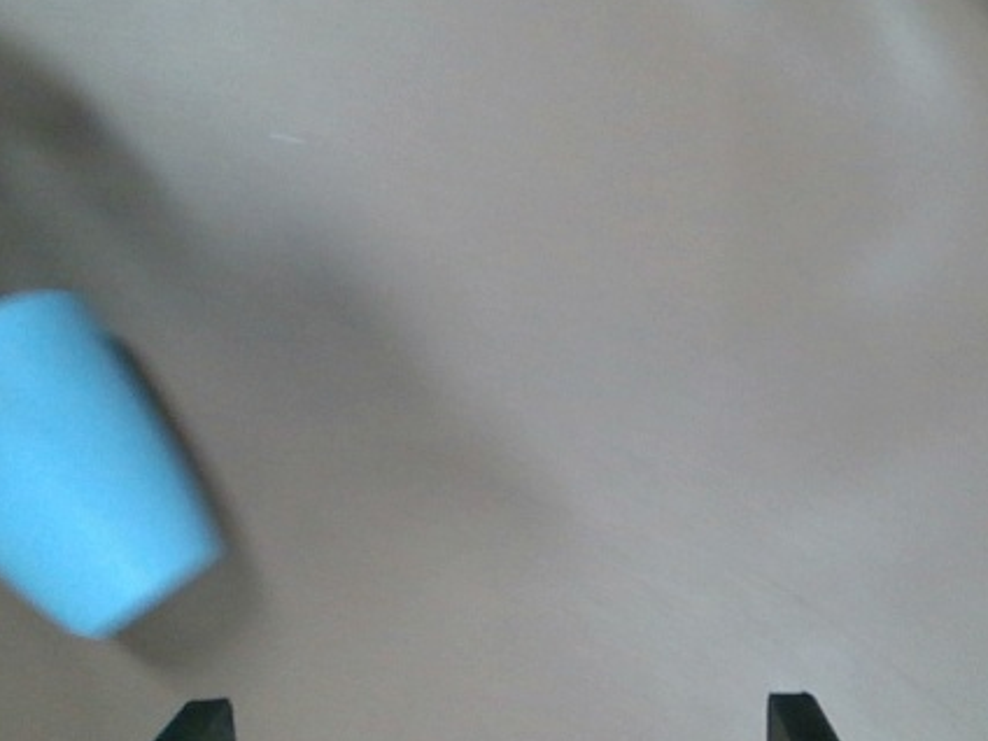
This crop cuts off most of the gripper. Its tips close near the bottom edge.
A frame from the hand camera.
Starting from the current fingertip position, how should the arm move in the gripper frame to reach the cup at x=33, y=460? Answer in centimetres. 16.0 centimetres left / 1.9 centimetres up / 13.1 centimetres forward
